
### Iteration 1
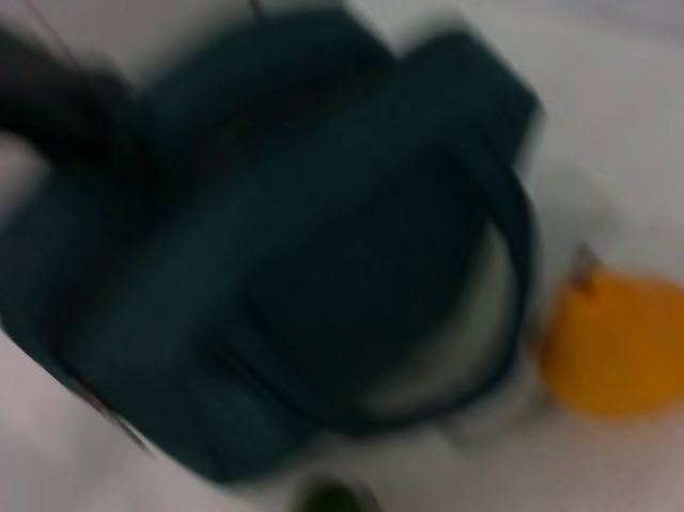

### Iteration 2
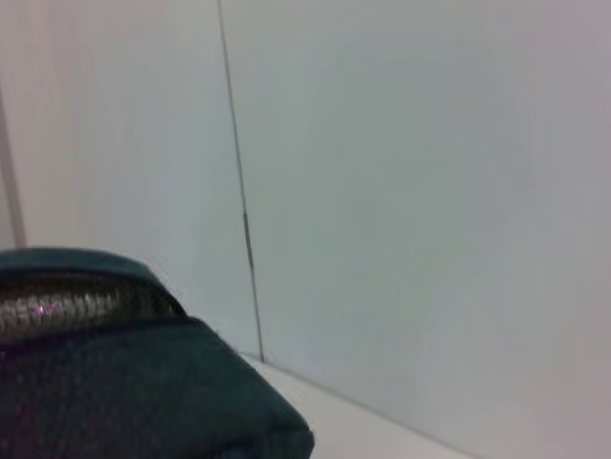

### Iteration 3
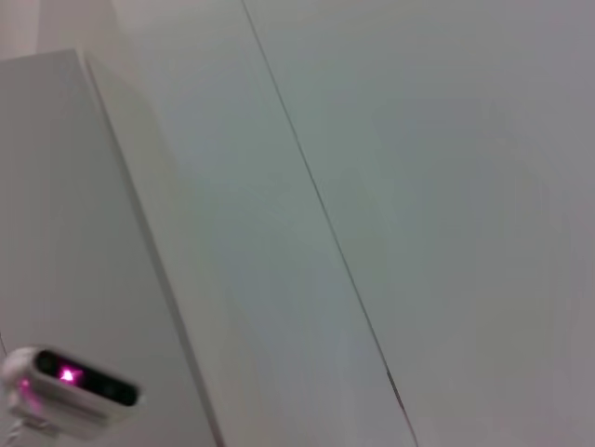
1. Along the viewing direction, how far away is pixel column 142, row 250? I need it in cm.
The depth is 136.9cm.
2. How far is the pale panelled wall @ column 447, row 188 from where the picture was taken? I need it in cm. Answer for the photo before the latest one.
38.0cm, roughly.
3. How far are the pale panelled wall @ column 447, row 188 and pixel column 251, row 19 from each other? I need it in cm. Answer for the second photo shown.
About 20.0cm apart.
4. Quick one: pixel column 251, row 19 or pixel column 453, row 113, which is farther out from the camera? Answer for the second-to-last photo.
pixel column 251, row 19
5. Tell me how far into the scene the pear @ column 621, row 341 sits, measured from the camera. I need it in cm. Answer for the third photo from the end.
27.7cm from the camera.
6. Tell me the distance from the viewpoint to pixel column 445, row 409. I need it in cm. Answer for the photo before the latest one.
Close to 42.8cm.
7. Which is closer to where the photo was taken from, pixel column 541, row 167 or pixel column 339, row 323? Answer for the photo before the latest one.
Pixel column 541, row 167 is in front.
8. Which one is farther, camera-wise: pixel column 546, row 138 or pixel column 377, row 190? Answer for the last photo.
Pixel column 377, row 190 is deeper.
